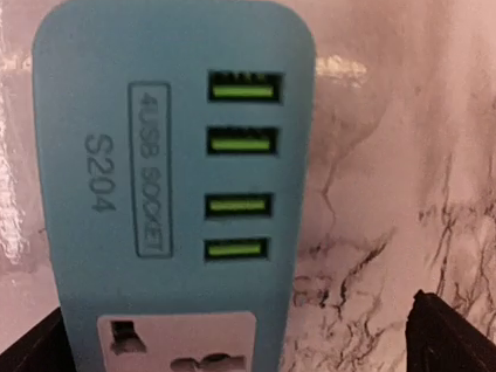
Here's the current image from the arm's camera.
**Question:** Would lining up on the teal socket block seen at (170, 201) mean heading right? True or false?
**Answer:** false

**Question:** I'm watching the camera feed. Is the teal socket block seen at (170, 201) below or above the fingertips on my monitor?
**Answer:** above

